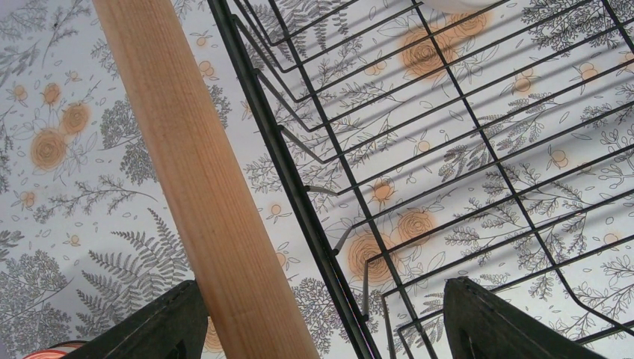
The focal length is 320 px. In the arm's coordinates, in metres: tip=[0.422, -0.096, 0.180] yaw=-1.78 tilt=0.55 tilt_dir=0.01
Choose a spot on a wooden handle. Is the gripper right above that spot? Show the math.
Wooden handle: pixel (247, 295)
Where the gripper would land: (353, 241)
Offset right in the image ≈ -0.016 m
Offset up in the image ≈ 0.006 m, after correcting for the viewing angle (in raw pixels, the point is below the landing spot)
Image right, in the arm's axes = (cos(yaw), sin(yaw)) = (cos(-1.78), sin(-1.78)) = (-0.208, -0.978)
Image up, in the arm's axes = (-sin(yaw), cos(yaw)) = (0.978, -0.208)
Move = offset right × image right + offset up × image up = -0.016 × (-0.208, -0.978) + 0.006 × (0.978, -0.208) = (0.009, 0.014) m
New position = tip + move = (0.422, -0.096) + (0.009, 0.014) = (0.431, -0.082) m
Distance to move = √(0.009² + 0.014²) = 0.017 m
Lined up (within 0.02 m)? 0.017 < 0.02, so yes
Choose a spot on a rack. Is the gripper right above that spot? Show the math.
Rack: pixel (278, 61)
Where the gripper would land: (353, 241)
Offset right in the image ≈ -0.062 m
Offset up in the image ≈ 0.156 m
Image right, in the arm's axes = (cos(yaw), sin(yaw)) = (cos(-1.78), sin(-1.78)) = (-0.208, -0.978)
Image up, in the arm's axes = (-sin(yaw), cos(yaw)) = (0.978, -0.208)
Move = offset right × image right + offset up × image up = -0.062 × (-0.208, -0.978) + 0.156 × (0.978, -0.208) = (0.165, 0.028) m
New position = tip + move = (0.422, -0.096) + (0.165, 0.028) = (0.587, -0.068) m
Distance to move = √(0.165² + 0.028²) = 0.167 m
Lined up (within 0.02 m)? 0.167 ≥ 0.02, so no
